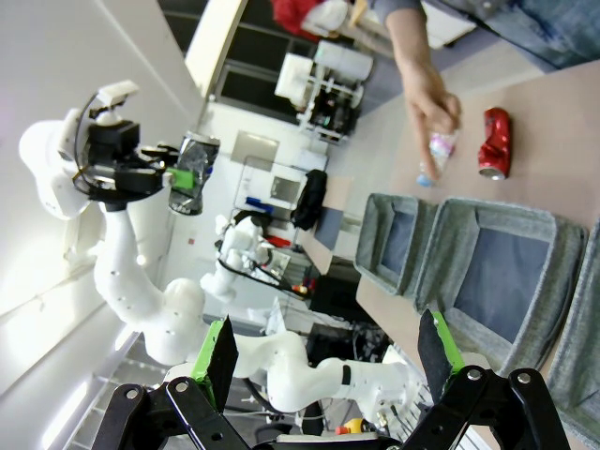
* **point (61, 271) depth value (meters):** 2.1
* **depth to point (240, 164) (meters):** 4.7
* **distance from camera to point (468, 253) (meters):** 0.6
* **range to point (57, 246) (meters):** 2.0
